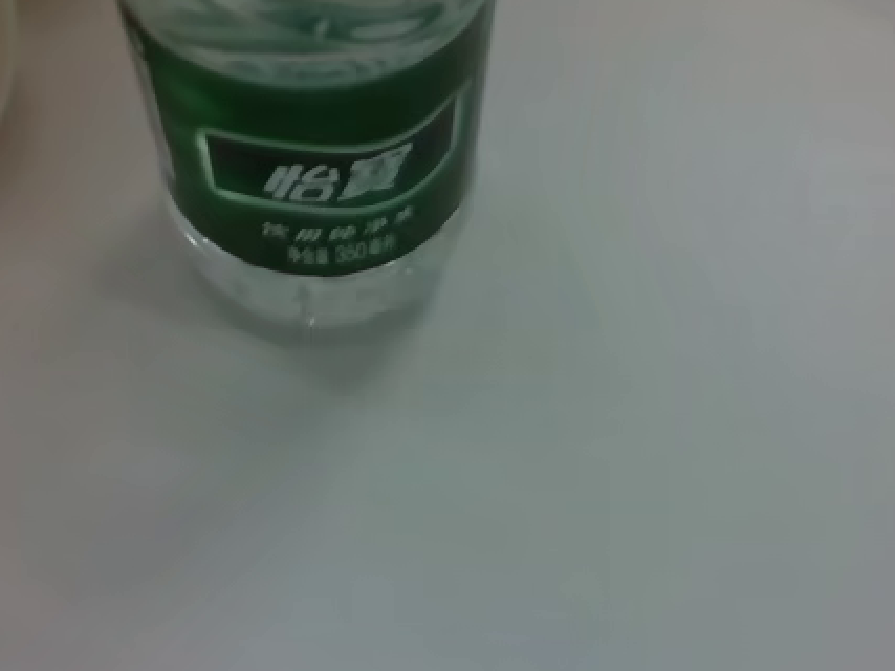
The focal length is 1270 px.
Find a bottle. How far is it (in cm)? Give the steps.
Location: (311, 135)
Edges: (154, 130), (478, 130)
Apparent span = 478 − 154 = 324 px
Actual span ≈ 5.3 cm
Depth = focal length × actual span ÷ apparent span = 1270 × 5.3 ÷ 324 = 20.8 cm
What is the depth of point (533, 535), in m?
0.239
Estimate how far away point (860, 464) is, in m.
0.246
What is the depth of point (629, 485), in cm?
24.3
